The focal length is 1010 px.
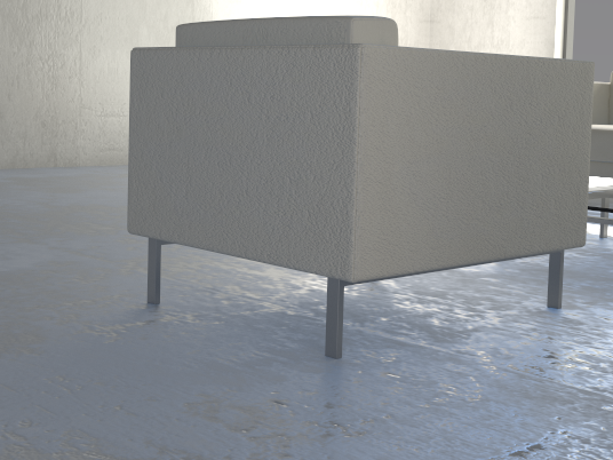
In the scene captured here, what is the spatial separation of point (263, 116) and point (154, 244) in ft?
1.63

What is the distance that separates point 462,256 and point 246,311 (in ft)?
1.74

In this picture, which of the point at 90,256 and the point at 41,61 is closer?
the point at 90,256

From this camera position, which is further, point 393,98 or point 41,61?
point 41,61

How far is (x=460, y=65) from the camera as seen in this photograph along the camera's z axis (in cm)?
201

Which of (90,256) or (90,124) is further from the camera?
(90,124)

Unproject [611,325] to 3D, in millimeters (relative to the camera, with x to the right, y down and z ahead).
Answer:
(684, 213, 2303)

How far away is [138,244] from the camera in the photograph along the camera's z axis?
3.24 meters

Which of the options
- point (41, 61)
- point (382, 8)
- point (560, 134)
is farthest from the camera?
point (382, 8)

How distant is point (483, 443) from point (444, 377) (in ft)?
1.12

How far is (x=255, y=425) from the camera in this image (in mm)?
1555

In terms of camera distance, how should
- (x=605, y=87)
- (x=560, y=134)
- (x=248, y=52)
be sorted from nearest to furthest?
1. (x=248, y=52)
2. (x=560, y=134)
3. (x=605, y=87)

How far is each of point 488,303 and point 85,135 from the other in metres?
4.16

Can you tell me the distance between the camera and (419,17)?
26.8 ft

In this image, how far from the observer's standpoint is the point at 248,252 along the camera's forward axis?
2.08 m

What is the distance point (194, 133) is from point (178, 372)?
0.59 meters

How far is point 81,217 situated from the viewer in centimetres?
382

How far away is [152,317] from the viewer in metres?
2.24

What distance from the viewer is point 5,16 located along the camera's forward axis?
18.7 ft

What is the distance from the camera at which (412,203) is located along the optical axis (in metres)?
1.96

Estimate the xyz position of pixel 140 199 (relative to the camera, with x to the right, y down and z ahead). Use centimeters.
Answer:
(-39, -7, 235)

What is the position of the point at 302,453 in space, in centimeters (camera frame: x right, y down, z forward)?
(-1, 31, 144)

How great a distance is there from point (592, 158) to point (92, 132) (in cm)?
307
